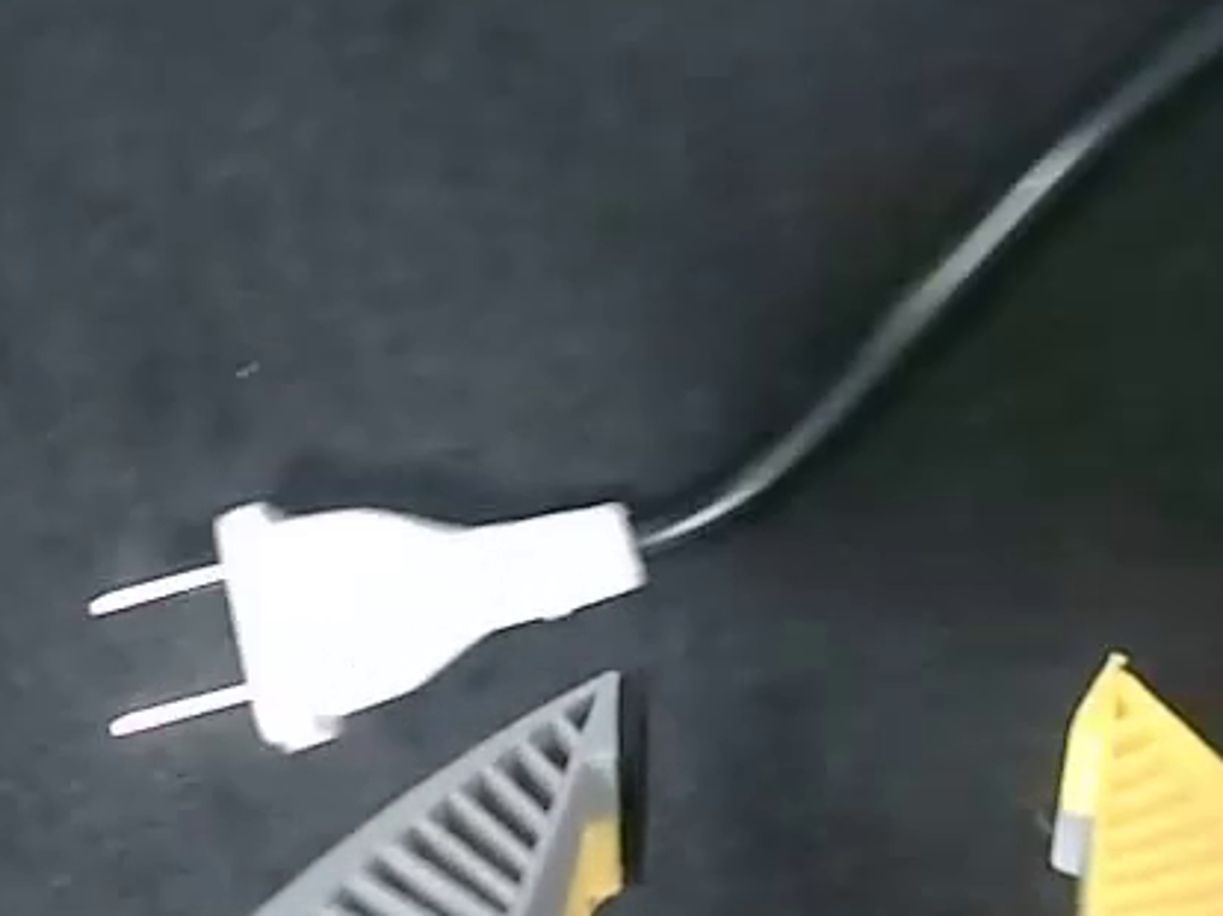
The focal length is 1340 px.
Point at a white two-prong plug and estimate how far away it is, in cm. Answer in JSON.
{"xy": [350, 601], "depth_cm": 13.4}
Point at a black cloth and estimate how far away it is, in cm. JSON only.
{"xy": [485, 158], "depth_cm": 13.2}
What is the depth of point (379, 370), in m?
0.139
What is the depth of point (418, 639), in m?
0.135
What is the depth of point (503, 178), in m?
0.133
